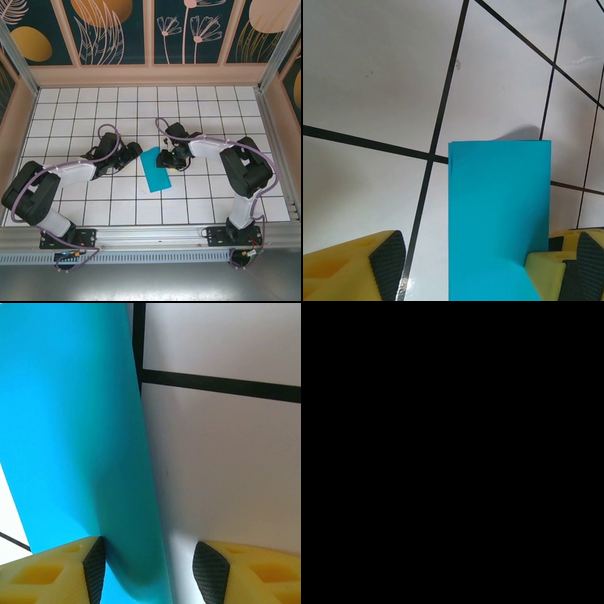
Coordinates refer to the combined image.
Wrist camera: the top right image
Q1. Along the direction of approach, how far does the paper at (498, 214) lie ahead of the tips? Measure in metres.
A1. approx. 0.068 metres

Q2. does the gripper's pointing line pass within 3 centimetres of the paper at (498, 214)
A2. no

